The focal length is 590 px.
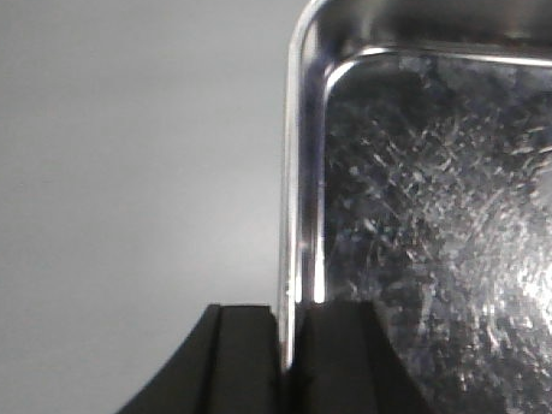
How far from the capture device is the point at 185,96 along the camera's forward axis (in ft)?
5.18

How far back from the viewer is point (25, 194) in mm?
1434

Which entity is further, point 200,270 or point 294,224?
point 200,270

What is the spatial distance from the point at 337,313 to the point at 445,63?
12.8 centimetres

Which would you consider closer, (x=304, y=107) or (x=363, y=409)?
(x=363, y=409)

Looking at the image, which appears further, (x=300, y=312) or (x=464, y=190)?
(x=464, y=190)

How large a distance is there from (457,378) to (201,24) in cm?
164.2

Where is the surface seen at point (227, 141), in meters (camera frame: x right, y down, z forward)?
(-0.123, -0.168, 1.515)

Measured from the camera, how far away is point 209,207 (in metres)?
1.42

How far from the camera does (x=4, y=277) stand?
1.21 metres

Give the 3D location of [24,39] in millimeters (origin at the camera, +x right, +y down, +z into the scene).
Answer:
(-720, -482, 1688)

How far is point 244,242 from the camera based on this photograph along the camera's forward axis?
54.37 inches

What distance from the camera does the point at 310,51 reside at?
204 mm

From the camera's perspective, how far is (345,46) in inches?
8.27

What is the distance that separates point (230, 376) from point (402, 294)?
9.1 centimetres

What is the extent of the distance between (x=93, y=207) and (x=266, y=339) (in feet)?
4.48

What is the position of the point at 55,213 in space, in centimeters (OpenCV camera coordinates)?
(-51.8, 1.5, 141.2)

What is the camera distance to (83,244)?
4.490ft

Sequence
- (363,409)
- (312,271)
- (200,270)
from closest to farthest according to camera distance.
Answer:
(363,409) < (312,271) < (200,270)

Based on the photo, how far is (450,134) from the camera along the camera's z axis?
0.20 meters

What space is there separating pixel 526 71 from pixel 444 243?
73 mm

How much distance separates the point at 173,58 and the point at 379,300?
1.54 metres

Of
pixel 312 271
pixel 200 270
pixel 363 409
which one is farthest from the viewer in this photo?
pixel 200 270
